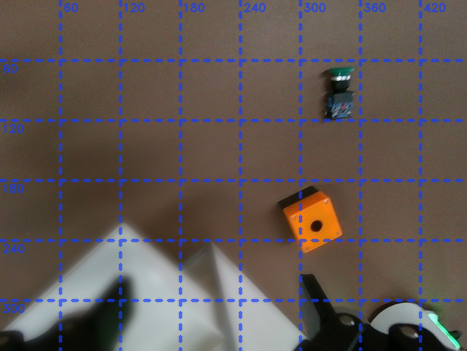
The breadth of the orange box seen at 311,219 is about 8 centimetres.
